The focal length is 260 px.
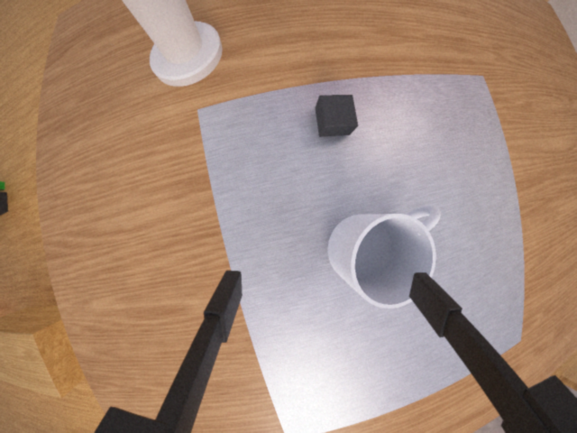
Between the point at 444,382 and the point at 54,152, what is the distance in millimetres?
649

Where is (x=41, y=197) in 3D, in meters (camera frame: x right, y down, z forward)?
(-0.355, -0.028, 0.260)

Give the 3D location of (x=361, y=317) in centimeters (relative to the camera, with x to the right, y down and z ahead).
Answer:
(8.4, 11.5, 28.0)

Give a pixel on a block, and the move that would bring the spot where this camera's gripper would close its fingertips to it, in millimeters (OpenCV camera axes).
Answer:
(335, 115), offset (25, -135, 113)

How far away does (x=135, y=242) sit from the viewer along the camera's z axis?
0.268 metres

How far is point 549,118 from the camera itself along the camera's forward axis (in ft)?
0.974

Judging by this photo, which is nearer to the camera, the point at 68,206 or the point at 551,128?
the point at 68,206

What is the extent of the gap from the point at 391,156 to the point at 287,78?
0.149 m

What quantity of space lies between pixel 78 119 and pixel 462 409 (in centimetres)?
73.7

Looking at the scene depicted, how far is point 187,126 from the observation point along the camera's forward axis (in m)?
0.271

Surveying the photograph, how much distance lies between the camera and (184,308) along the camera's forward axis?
27.1 cm

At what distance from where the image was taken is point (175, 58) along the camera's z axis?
0.774ft

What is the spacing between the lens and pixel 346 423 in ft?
0.919

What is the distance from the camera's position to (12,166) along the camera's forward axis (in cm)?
108.7

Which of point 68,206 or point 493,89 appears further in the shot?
point 493,89

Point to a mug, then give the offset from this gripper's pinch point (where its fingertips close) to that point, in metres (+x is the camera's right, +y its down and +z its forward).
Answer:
(384,253), offset (0.085, 0.006, 0.147)

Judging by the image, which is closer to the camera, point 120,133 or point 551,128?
point 120,133

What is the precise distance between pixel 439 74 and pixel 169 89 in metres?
0.351

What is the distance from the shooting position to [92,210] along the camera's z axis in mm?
265
